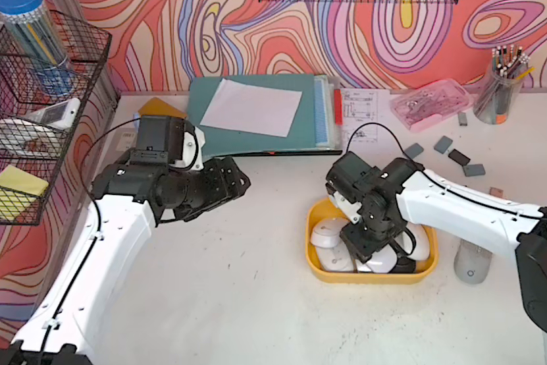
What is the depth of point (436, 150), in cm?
111.3
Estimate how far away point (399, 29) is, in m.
1.134
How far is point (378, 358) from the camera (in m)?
0.831
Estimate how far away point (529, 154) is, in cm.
110.8
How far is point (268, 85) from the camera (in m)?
1.197
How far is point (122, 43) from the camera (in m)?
1.142
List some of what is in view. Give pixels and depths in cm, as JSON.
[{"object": "white tape dispenser", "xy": [38, 132], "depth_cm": 71.8}, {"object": "yellow sticky notes", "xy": [13, 191], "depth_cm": 64.0}, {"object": "white paper sheet", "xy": [241, 107], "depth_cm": 116.6}, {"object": "mesh pen cup", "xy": [494, 104], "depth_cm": 114.5}, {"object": "blue lid pencil jar", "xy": [27, 18], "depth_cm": 72.5}, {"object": "green folder stack", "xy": [316, 126], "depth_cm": 112.4}]
